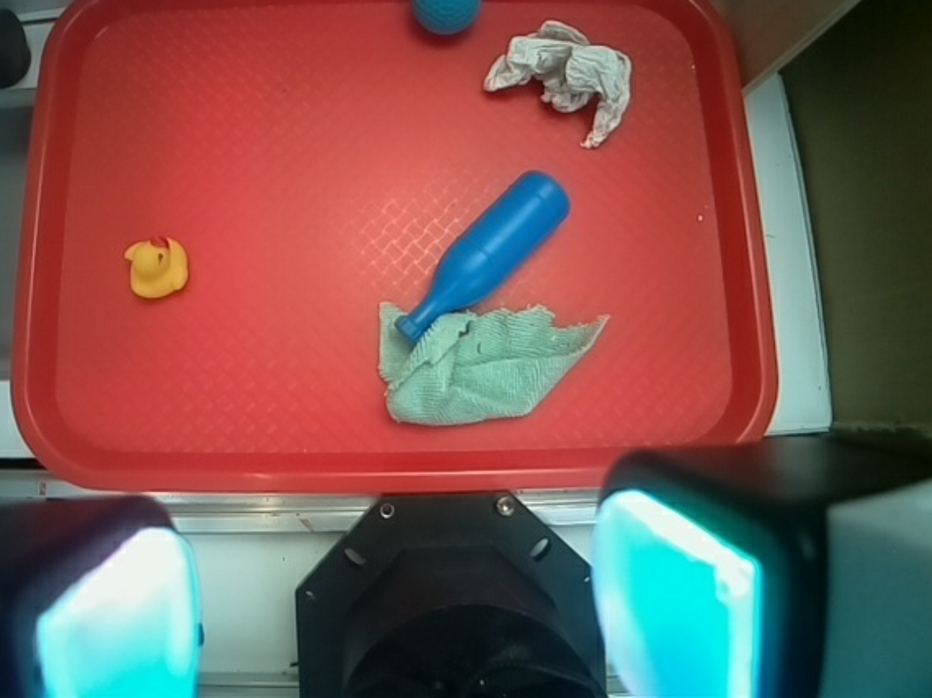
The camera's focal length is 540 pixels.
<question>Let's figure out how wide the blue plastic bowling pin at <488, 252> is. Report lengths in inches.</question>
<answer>1.3 in.</answer>
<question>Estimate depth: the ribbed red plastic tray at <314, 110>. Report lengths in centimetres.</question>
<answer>31.3 cm.</answer>
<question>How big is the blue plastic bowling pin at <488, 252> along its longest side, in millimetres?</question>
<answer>114 mm.</answer>
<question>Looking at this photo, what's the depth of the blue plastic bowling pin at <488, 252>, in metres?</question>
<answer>0.277 m.</answer>
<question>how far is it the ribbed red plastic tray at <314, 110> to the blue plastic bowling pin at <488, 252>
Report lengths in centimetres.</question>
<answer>13.4 cm.</answer>
